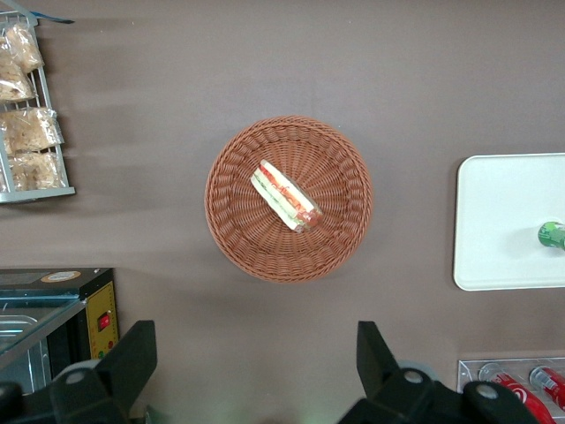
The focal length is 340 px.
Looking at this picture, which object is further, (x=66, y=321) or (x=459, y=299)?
(x=459, y=299)

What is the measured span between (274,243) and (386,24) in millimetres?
425

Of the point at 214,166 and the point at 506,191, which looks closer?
the point at 214,166

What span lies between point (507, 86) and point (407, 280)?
389 millimetres

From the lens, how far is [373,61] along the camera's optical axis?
1.936 feet

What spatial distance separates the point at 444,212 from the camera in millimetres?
634

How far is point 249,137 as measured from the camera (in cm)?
56.3

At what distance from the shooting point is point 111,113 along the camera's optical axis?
59.3 cm

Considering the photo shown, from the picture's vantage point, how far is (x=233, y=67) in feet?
1.928

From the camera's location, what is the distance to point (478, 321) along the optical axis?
0.669 metres

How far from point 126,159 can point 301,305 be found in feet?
1.370

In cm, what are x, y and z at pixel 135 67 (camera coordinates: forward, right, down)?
(58.3, -25.6, -25.5)

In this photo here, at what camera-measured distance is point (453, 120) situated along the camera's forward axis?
0.607 m

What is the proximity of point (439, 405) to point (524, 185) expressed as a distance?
672mm

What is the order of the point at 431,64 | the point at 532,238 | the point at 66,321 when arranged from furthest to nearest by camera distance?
the point at 532,238 > the point at 431,64 > the point at 66,321

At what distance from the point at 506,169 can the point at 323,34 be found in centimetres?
40.7

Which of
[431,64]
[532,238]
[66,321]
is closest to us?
[66,321]

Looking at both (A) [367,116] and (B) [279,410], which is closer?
(A) [367,116]

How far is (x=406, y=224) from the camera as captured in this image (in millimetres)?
637

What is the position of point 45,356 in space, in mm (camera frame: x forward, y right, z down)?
(509, -358, 209)

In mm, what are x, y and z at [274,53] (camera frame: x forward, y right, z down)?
(586, -17, -280)

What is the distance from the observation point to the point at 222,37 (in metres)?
0.580

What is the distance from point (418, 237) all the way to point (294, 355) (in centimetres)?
33.1
